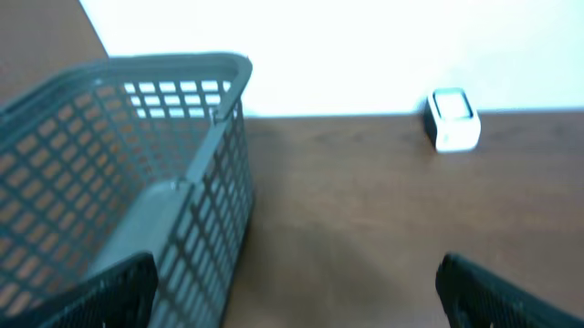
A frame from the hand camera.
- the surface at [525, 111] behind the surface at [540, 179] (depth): 15.5 cm
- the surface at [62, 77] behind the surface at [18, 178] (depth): 6.2 cm
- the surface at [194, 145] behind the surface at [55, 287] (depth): 12.5 cm
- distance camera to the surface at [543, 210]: 50.6 cm
